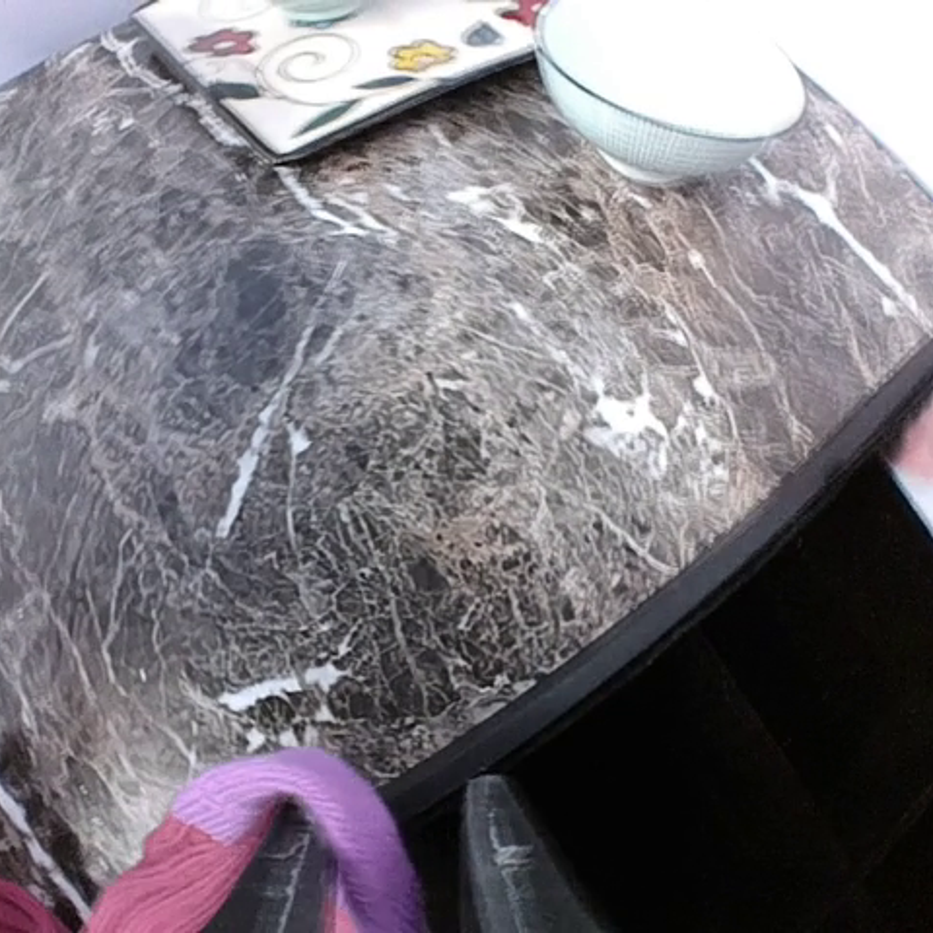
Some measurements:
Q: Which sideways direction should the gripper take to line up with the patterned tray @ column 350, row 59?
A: left
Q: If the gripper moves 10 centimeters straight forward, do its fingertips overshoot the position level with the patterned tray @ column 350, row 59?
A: No.
